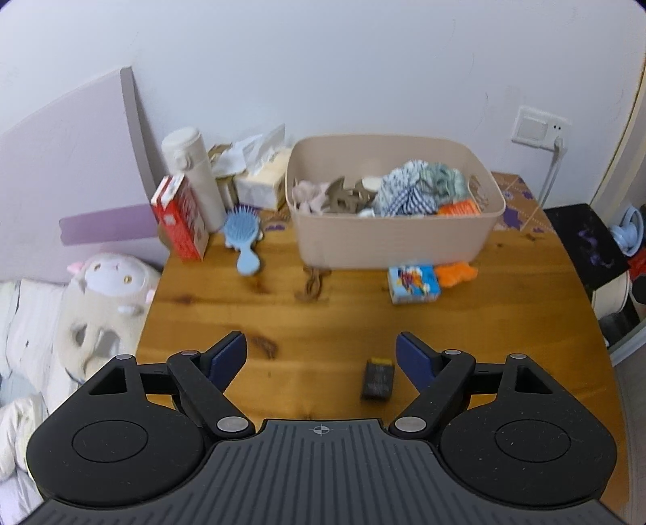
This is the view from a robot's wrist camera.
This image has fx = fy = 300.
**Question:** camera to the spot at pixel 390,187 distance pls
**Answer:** 44.7 cm

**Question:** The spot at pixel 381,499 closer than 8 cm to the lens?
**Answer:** Yes

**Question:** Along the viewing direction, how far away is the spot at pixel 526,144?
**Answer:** 53.5 cm

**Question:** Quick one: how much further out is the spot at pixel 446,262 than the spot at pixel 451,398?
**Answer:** 34.1 cm

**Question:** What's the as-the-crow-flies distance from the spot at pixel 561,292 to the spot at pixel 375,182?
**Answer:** 38.7 cm

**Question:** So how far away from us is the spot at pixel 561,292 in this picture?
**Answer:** 39.1 cm

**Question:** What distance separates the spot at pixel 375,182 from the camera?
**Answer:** 51.1 cm

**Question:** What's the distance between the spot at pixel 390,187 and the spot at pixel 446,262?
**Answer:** 14.2 cm

